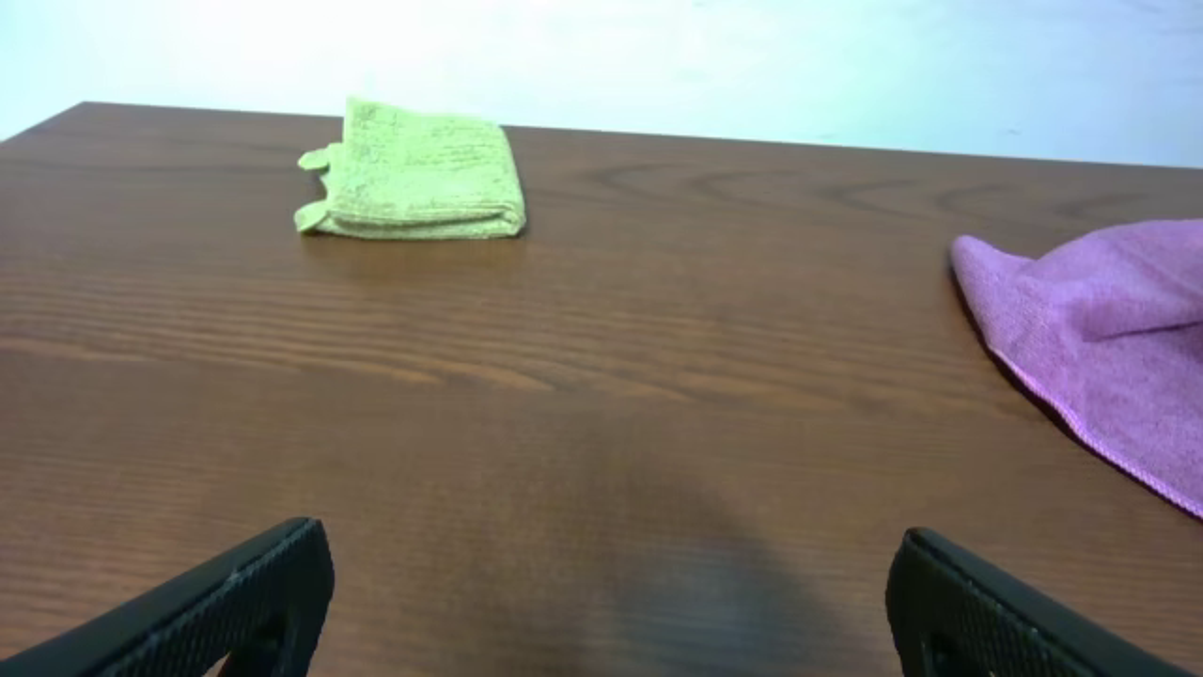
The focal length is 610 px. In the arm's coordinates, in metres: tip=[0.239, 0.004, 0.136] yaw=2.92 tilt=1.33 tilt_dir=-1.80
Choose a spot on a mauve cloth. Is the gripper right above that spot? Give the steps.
Mauve cloth: at (1087, 313)
Going straight down, the gripper lands: below the picture
Gap right in the picture ≈ 0.309 m
Gap up in the picture ≈ 0.253 m
Picture right, in the arm's axes = (cos(yaw), sin(yaw)) = (cos(2.92), sin(2.92)) = (-0.976, 0.220)
Picture up, in the arm's axes = (-sin(yaw), cos(yaw)) = (-0.220, -0.976)
Move = gap right × picture right + gap up × picture up = 0.309 × (-0.976, 0.220) + 0.253 × (-0.220, -0.976) = (-0.357, -0.179) m
New position = tip + move = (0.239, 0.004) + (-0.357, -0.179) = (-0.118, -0.175) m
Distance to move = √((-0.357)² + (-0.179)²) = 0.399 m
Lined up (within 0.02 m)? 0.399 ≥ 0.02, so no
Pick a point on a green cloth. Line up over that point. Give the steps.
Green cloth: at (420, 175)
Going straight down, the gripper lands: below the picture
Gap right in the picture ≈ -0.129 m
Gap up in the picture ≈ 0.355 m
Picture right, in the arm's axes = (cos(yaw), sin(yaw)) = (cos(2.92), sin(2.92)) = (-0.976, 0.220)
Picture up, in the arm's axes = (-sin(yaw), cos(yaw)) = (-0.220, -0.976)
Move = gap right × picture right + gap up × picture up = -0.129 × (-0.976, 0.220) + 0.355 × (-0.220, -0.976) = (0.048, -0.375) m
New position = tip + move = (0.239, 0.004) + (0.048, -0.375) = (0.287, -0.371) m
Distance to move = √(0.048² + (-0.375)²) = 0.378 m
Lined up before the move (within 0.02 m)? 0.378 ≥ 0.02, so no
